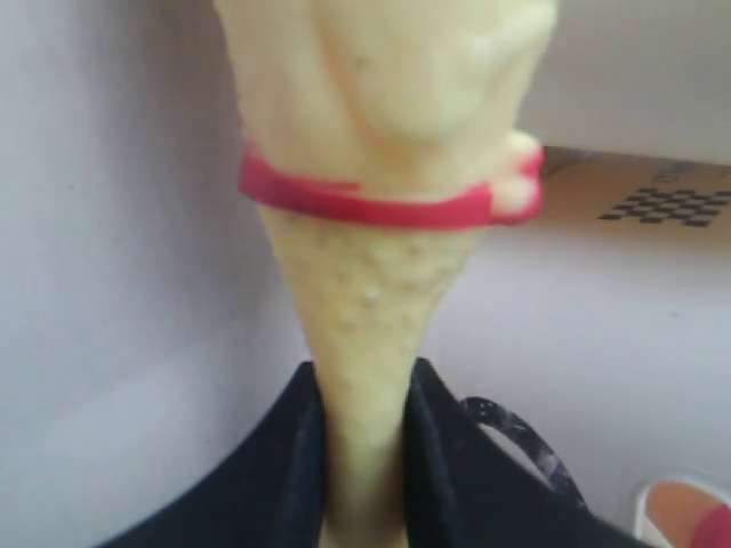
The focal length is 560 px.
Operator: From the viewpoint of this shot, is the point at (586, 492) under 8 centimeters away?
Robot: no
Operator: Give me the range from the camera to the point at (153, 281). A rough figure will do.
Robot: around 13 centimeters
Operator: how about the point at (380, 230), is it farther than 9 centimeters from the camera
Robot: no
Operator: I want to know how far the point at (31, 91) is from the camera. A rough figure will do.
Robot: around 11 centimeters
Operator: Check: the point at (471, 218) nearer than 16 centimeters to camera?
Robot: yes
Operator: whether the point at (652, 227) is farther from the viewer than the point at (66, 140)
Robot: yes
Operator: Distance from the point at (66, 140) to the point at (380, 230)? A rough figure will do.
Robot: around 7 centimeters
